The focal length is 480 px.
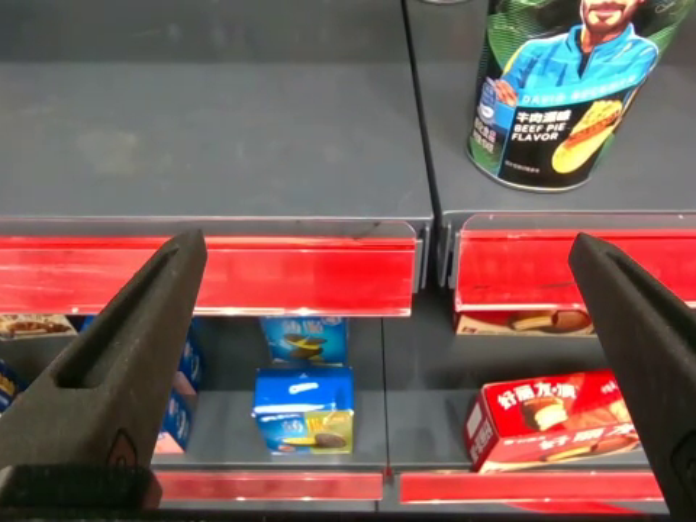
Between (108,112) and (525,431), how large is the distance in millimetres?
443

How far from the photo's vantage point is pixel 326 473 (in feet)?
1.781

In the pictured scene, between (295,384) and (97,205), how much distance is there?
289 mm

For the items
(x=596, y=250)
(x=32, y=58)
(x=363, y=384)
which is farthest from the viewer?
(x=363, y=384)

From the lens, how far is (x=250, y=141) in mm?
259

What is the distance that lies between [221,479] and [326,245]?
441 millimetres

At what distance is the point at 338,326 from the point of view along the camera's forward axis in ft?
1.786

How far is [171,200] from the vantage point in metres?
0.234

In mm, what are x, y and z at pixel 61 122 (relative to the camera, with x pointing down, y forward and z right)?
(-79, 272, -163)

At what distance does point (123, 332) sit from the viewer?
8.8 centimetres

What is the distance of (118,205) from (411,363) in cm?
45.4

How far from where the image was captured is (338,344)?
56.1cm

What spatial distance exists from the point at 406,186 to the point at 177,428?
0.429 metres

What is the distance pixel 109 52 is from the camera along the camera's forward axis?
31.6cm

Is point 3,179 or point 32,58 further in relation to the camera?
point 32,58

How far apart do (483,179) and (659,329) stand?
15.9 cm

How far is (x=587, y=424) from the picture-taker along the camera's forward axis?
18.16 inches

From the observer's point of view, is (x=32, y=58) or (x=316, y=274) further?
(x=32, y=58)

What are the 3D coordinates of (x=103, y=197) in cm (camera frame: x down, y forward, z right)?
(-3.1, 23.6, -12.0)

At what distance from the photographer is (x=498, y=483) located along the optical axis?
1.782ft

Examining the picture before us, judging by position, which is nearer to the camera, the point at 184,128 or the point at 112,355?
the point at 112,355

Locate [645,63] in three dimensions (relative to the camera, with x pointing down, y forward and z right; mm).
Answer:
(-80, 187, 120)

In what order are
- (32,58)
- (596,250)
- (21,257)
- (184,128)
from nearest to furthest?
1. (596,250)
2. (21,257)
3. (184,128)
4. (32,58)
